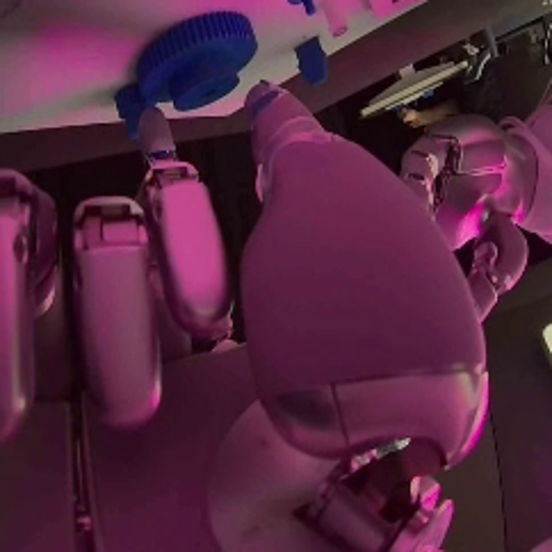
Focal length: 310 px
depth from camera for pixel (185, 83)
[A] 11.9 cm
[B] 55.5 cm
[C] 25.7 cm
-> A
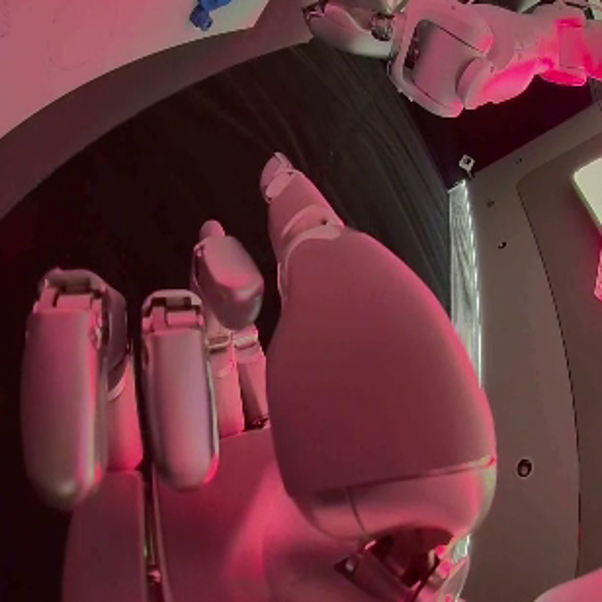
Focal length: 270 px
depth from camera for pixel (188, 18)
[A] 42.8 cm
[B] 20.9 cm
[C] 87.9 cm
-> B
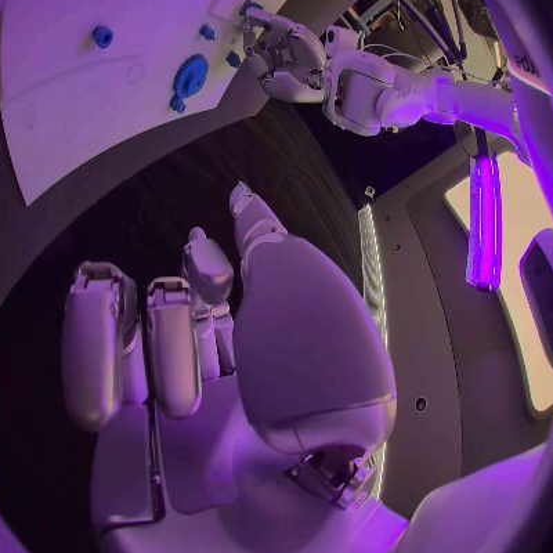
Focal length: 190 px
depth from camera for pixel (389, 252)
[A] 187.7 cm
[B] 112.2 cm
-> A
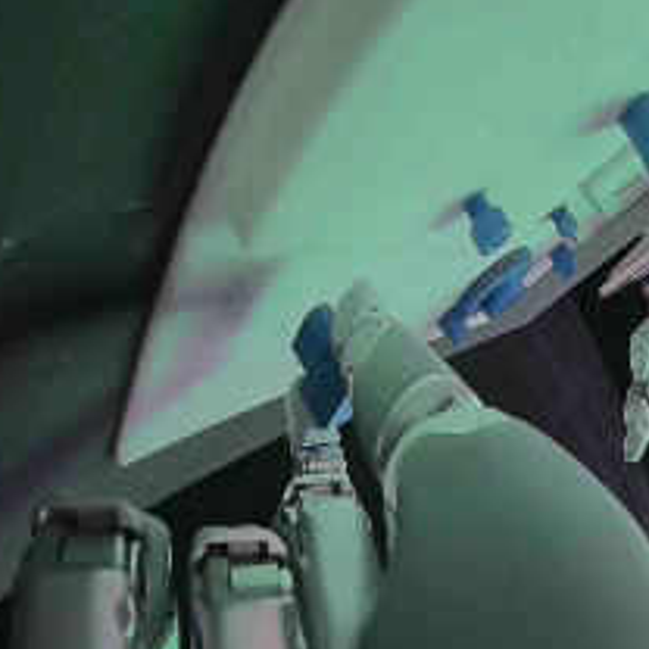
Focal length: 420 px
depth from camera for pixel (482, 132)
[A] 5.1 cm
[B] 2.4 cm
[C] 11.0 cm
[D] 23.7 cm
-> C
